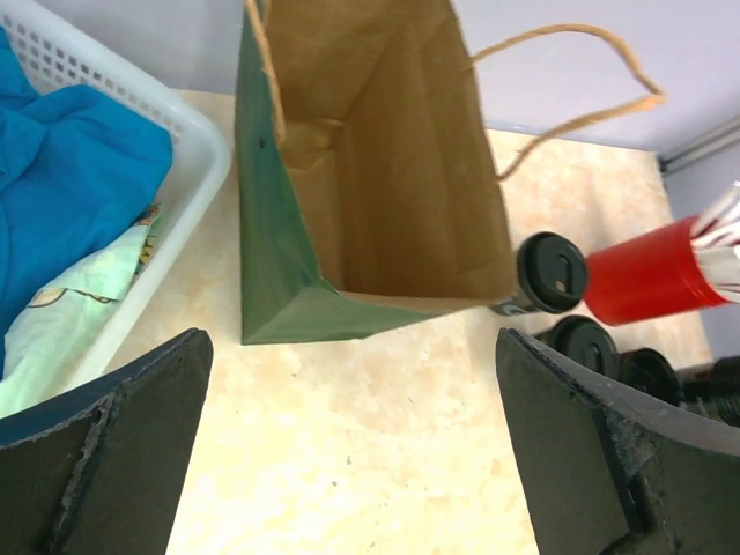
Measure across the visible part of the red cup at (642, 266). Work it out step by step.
Real size: about 9.8 cm
Edge pixels: (633, 239), (660, 315)
Size in pixels = sqrt((660 - 633)^2 + (315 - 239)^2) = 81 px
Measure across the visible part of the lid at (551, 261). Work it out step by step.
Real size: about 8.4 cm
Edge pixels: (550, 232), (555, 312)
Size in pixels = sqrt((555 - 550)^2 + (312 - 232)^2) = 80 px
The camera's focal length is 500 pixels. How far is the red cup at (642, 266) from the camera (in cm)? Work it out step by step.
Depth = focal length * real size / size in pixels = 500 * 9.8 / 81 = 60.5 cm
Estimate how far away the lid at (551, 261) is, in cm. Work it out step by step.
Depth = focal length * real size / size in pixels = 500 * 8.4 / 80 = 52.5 cm
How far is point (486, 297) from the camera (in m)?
0.279
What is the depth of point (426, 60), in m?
0.326
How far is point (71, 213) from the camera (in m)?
0.372
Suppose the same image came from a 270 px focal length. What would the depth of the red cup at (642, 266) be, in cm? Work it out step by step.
Depth = focal length * real size / size in pixels = 270 * 9.8 / 81 = 32.7 cm
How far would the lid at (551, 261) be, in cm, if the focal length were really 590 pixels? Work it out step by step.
Depth = focal length * real size / size in pixels = 590 * 8.4 / 80 = 62.0 cm
